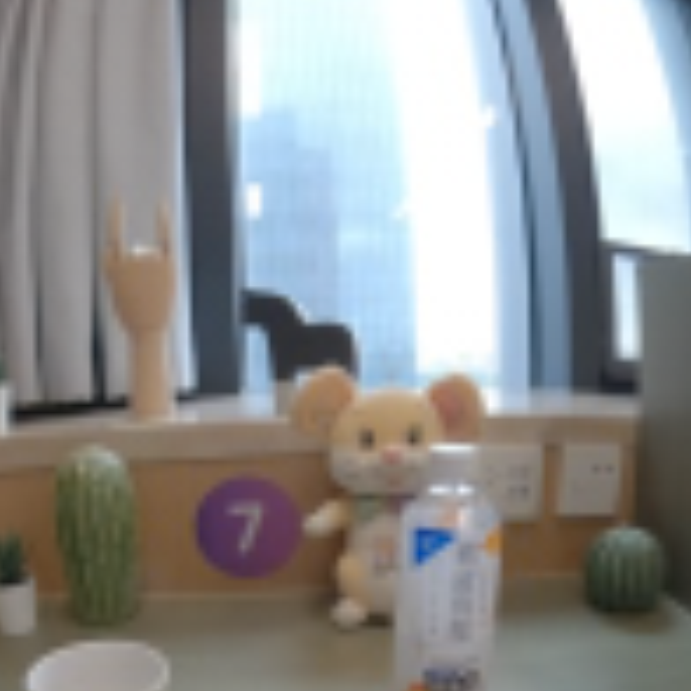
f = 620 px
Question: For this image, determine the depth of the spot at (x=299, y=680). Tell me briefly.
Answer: I'd say 18.4 inches.

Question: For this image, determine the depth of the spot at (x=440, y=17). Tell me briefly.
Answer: I'd say 55.1 inches.

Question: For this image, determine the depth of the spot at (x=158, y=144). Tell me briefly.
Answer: I'd say 39.8 inches.

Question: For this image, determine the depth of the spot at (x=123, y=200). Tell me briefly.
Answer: I'd say 38.3 inches.

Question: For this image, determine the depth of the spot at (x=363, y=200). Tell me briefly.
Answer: I'd say 52.8 inches.

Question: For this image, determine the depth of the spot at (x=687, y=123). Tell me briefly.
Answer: I'd say 59.0 inches.

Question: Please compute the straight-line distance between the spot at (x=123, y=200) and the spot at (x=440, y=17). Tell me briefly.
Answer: It's about 38.1 inches.

